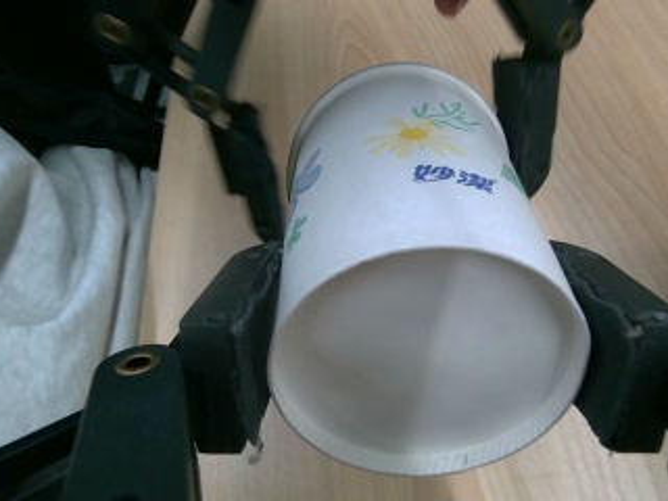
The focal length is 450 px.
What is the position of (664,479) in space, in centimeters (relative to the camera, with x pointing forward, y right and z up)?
(14.8, 11.6, -8.1)

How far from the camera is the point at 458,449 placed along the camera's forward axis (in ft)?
0.27

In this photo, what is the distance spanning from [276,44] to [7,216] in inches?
7.70

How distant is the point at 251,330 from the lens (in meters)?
0.07

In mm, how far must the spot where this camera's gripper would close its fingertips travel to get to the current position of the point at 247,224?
147

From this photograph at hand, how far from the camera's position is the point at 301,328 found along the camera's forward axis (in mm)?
72

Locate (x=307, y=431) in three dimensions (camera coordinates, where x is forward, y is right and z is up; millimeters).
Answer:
(79, -4, -31)

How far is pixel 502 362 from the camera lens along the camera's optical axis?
0.07 m

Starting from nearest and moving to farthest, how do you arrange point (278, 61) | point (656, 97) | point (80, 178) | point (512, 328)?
1. point (512, 328)
2. point (656, 97)
3. point (80, 178)
4. point (278, 61)

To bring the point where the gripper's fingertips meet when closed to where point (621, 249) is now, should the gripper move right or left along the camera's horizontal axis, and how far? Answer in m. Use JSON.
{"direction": "right", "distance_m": 0.112}

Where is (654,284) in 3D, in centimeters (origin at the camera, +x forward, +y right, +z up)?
(18.3, 13.8, -1.5)

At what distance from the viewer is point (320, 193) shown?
86 mm

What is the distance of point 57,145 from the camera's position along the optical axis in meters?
0.30

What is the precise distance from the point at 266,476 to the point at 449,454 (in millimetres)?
118

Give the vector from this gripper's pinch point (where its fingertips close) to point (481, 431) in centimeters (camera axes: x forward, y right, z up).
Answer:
(-3.1, 0.8, -2.4)

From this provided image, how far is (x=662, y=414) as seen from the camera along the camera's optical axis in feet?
0.21

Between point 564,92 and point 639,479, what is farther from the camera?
point 564,92

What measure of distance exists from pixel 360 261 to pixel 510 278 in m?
0.02

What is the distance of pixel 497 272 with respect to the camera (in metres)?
0.07

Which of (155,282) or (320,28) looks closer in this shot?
(155,282)

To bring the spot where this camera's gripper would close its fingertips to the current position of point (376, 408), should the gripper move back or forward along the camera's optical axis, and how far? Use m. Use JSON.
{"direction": "back", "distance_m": 0.032}

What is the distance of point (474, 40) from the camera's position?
0.28 meters

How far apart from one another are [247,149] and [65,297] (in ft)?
0.46

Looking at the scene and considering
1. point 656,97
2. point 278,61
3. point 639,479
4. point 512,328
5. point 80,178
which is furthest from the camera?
point 278,61

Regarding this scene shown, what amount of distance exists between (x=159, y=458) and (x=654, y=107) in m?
0.28

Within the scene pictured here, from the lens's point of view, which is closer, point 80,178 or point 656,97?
point 656,97

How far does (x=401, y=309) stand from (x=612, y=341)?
33mm
